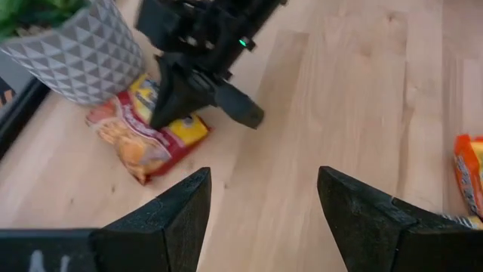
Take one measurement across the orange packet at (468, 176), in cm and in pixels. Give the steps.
Actual size ≈ 7.5 cm
Opposite edges: (468, 135), (468, 205)
Size in pixels = 205 - 135 = 70 px
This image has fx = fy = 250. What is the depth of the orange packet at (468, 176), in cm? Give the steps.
Distance from the camera = focal length × actual size / size in pixels = 250 × 7.5 / 70 = 26.8 cm
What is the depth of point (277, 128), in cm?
31.4
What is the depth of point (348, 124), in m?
0.310
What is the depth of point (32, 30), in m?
0.235
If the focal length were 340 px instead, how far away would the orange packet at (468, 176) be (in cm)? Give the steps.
Distance from the camera = focal length × actual size / size in pixels = 340 × 7.5 / 70 = 36.4 cm
